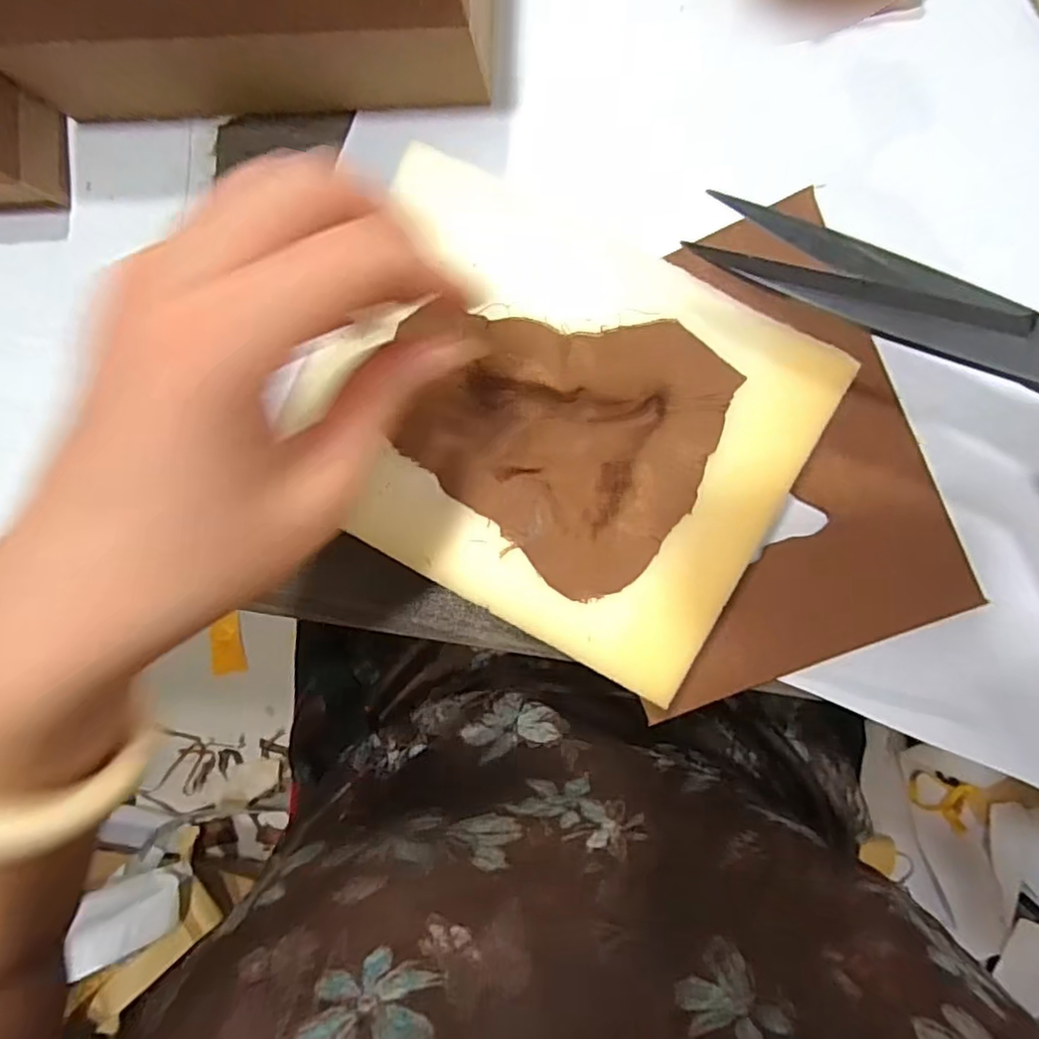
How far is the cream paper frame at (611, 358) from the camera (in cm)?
24.8
